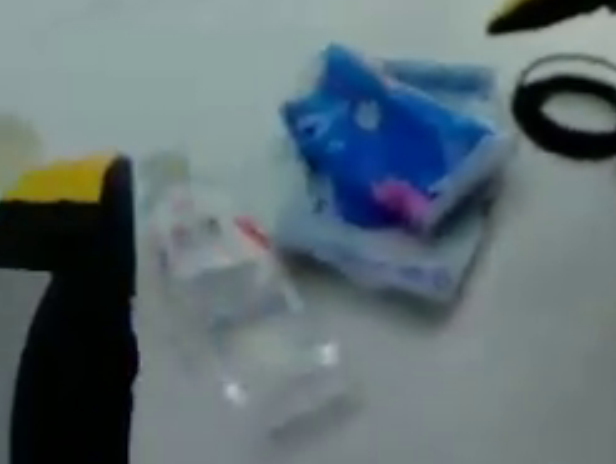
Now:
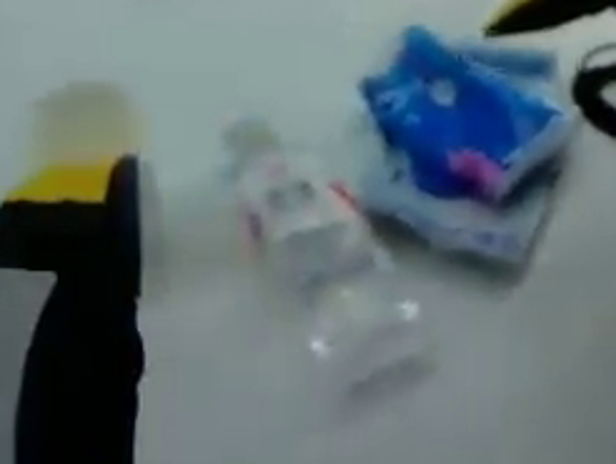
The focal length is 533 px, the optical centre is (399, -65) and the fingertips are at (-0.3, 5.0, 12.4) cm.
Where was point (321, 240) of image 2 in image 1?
[232, 279]
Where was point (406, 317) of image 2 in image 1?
[324, 361]
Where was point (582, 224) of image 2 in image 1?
[525, 250]
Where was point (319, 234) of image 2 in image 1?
[230, 273]
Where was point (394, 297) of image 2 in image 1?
[310, 340]
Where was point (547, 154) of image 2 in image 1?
[478, 180]
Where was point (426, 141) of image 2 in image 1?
[349, 169]
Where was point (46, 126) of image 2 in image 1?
out of view
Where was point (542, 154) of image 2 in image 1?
[472, 180]
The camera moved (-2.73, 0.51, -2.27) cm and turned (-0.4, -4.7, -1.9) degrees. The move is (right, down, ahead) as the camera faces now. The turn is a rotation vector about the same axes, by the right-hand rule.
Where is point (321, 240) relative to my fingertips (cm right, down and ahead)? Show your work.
Same point in image 1: (232, 279)
Lens distortion: too large to triangulate
Estimated depth ≈ 21.5 cm
Right of the camera ≈ -3.6 cm
Down from the camera ≈ 14.1 cm
Offset = (right, down, depth) - fingertips = (-3.6, 14.1, 21.5) - (-0.3, 5.0, 12.4) = (-3.3, 9.1, 9.1) cm
Would closing now pinch that exact spot? no
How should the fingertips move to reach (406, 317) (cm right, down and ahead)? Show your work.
Same point in image 1: (324, 361)
Lens distortion: too large to triangulate
Estimated depth ≈ 21.0 cm
Right of the camera ≈ 0.4 cm
Down from the camera ≈ 18.5 cm
Offset = (right, down, depth) - fingertips = (0.4, 18.5, 21.0) - (-0.3, 5.0, 12.4) = (0.7, 13.5, 8.6) cm
Would closing now pinch that exact spot? no
